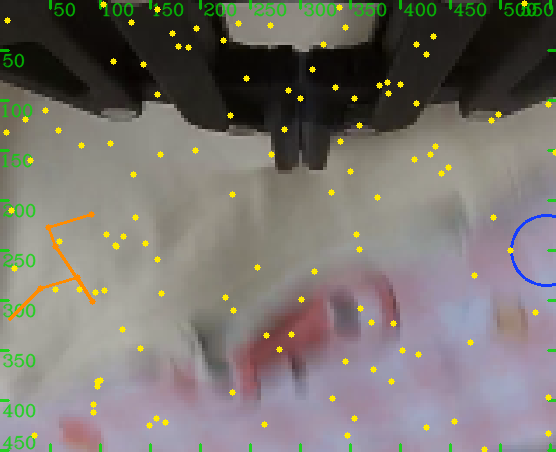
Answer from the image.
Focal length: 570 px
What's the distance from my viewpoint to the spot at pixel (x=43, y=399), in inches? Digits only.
13.5
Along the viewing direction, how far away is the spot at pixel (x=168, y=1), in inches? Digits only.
2.6
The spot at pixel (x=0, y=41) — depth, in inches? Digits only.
2.8
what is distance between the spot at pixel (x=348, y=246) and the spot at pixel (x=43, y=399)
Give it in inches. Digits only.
9.3
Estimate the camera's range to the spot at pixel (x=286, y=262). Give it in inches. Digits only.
10.1
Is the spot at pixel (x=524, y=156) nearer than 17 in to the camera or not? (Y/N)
Y
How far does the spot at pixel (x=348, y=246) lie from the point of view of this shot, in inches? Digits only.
9.8
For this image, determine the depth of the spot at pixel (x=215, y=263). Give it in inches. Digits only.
10.4
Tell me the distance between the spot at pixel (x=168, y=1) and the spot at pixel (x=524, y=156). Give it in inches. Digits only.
7.3
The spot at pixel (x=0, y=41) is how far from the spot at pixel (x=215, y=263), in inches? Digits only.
7.8
